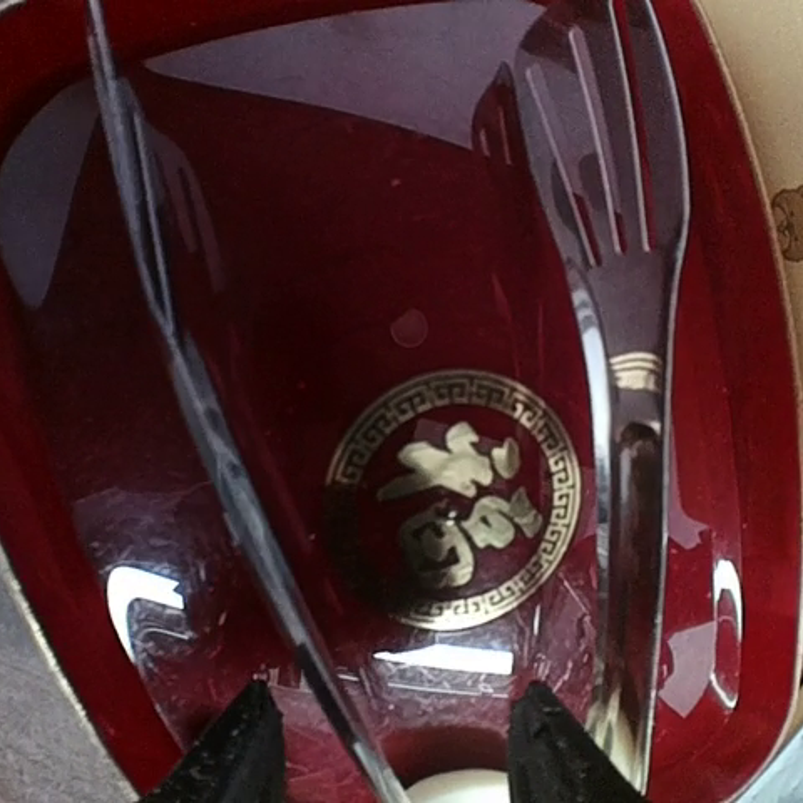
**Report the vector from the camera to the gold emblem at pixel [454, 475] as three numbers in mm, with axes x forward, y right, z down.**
(112, 13, 12)

